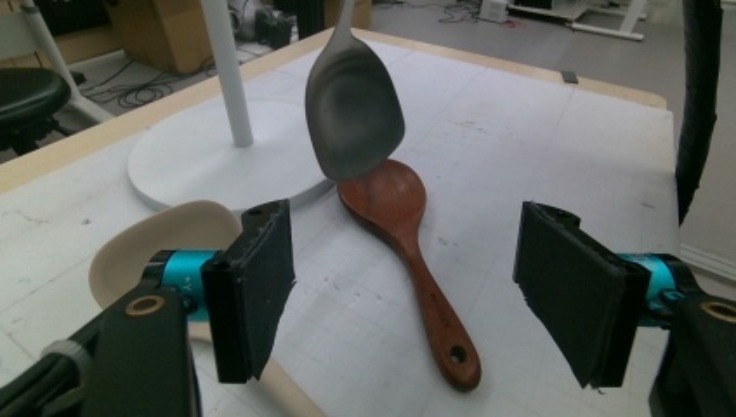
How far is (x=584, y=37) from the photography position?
2899 millimetres

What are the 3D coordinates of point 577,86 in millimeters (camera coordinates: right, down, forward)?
(321, -188, 575)

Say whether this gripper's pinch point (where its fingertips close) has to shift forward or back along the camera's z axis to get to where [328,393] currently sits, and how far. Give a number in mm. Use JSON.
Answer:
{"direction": "forward", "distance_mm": 92}

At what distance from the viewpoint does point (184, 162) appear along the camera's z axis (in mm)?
345

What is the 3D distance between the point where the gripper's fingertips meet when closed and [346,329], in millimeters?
141

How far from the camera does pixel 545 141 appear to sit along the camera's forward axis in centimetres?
41.5

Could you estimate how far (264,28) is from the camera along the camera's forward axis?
2346 mm

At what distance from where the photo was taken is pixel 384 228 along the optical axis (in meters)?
0.283

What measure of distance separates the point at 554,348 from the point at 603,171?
0.227 metres

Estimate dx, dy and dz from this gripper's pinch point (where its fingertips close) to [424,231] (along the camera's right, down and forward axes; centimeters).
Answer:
(3.5, 1.1, 18.9)

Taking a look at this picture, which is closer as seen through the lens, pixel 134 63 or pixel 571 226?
pixel 571 226

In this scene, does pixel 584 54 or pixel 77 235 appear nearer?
pixel 77 235

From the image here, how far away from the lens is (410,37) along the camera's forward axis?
273.9cm

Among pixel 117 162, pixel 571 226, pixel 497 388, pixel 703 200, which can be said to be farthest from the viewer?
pixel 703 200

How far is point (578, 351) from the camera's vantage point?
0.077 m

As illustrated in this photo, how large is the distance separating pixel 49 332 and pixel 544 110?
20.56 inches

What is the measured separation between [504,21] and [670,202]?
331.4 cm

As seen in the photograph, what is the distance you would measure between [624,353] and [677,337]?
0.010 m

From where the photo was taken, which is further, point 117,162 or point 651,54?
point 651,54

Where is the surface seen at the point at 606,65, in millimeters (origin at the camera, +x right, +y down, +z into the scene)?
(1575, -946, 2468)

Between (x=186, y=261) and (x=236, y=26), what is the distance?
8.566ft

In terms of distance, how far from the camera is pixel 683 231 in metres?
1.281

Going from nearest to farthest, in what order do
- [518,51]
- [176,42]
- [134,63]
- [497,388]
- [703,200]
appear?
1. [497,388]
2. [703,200]
3. [176,42]
4. [134,63]
5. [518,51]

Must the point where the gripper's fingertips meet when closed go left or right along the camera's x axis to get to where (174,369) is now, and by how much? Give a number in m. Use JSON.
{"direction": "left", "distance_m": 0.036}

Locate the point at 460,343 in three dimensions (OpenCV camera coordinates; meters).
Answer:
(0.053, 0.077, 0.215)

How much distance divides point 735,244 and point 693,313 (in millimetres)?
1663

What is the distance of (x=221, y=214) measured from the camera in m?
0.242
